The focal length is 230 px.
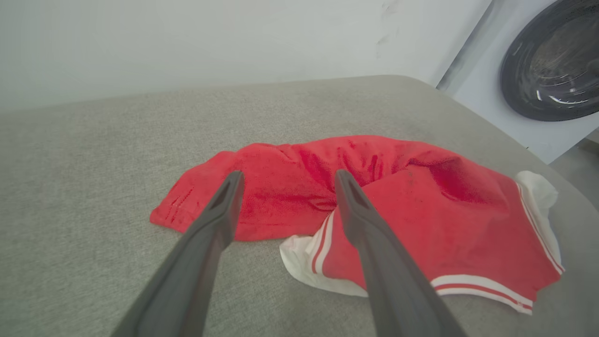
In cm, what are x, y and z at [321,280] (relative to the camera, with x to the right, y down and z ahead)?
(1.8, 8.9, 17.1)

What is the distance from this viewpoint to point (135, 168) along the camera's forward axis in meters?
0.211

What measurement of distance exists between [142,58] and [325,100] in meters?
0.365

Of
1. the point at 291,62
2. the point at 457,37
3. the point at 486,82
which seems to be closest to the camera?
the point at 291,62

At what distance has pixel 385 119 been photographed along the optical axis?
368 mm

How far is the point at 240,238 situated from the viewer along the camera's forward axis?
0.593ft

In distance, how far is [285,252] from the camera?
0.597ft

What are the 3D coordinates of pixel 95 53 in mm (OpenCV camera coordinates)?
(-361, -194, 389)

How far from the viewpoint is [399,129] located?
35.2 centimetres

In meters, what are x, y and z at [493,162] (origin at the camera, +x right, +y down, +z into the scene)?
(0.307, 0.001, 0.347)

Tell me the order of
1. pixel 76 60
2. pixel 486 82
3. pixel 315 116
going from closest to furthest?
1. pixel 315 116
2. pixel 76 60
3. pixel 486 82

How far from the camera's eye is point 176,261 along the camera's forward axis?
0.204ft

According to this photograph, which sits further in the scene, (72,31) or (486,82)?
(486,82)

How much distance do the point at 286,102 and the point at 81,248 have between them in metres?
0.285

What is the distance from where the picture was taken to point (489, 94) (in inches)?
41.42

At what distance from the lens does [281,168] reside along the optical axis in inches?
7.81

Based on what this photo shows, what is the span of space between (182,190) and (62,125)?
18.1 centimetres

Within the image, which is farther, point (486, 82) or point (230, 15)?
point (486, 82)

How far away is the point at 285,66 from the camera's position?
59.8 centimetres

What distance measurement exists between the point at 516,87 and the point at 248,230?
1334mm

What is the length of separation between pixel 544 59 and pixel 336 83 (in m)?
1.041

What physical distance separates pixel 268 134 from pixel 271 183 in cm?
10.1

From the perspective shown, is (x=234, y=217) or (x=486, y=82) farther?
(x=486, y=82)
